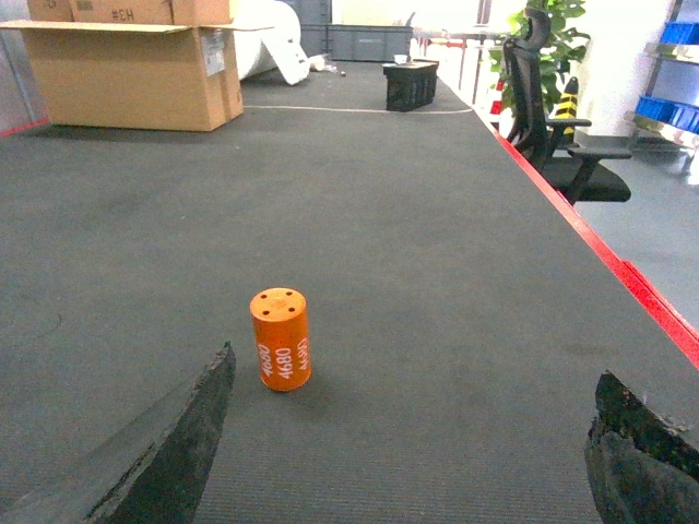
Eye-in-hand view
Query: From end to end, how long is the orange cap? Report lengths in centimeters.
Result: 9
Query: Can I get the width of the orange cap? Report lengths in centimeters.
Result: 4
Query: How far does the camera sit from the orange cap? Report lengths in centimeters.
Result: 35
